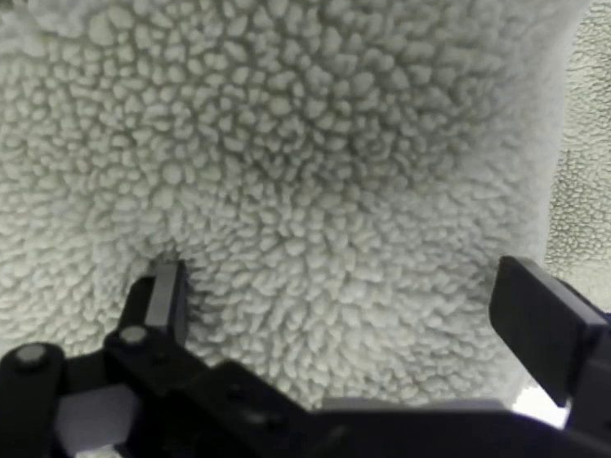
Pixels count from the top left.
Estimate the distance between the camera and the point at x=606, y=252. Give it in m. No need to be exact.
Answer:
Around 0.44 m.
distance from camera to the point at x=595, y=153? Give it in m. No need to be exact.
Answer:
Around 0.43 m.
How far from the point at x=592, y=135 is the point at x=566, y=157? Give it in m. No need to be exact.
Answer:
Around 0.02 m.
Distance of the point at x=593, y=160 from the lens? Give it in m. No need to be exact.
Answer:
Around 0.43 m.
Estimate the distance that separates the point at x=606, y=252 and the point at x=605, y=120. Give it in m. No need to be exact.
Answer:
Around 0.10 m.
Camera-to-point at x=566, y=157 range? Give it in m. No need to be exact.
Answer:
Around 0.43 m.
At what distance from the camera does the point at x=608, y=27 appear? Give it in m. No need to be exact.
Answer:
Around 0.42 m.
